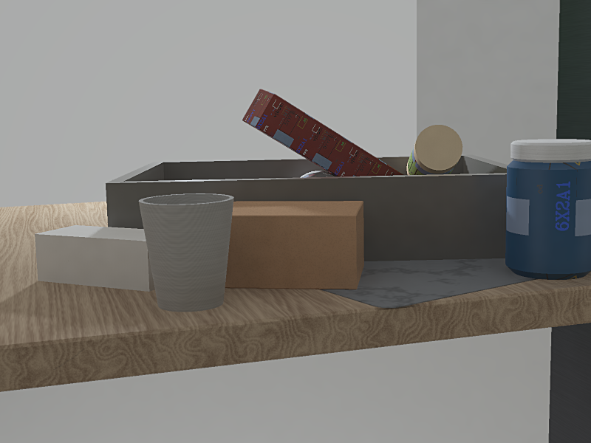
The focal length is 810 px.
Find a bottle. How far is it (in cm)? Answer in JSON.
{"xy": [435, 151], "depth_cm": 81.7}
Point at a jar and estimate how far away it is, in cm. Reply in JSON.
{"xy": [549, 209], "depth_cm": 62.1}
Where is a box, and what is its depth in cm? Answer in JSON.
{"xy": [296, 245], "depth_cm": 61.5}
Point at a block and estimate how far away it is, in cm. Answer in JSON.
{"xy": [94, 257], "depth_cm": 64.5}
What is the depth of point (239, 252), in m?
0.62
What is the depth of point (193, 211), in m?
0.54
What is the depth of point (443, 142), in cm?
81.8
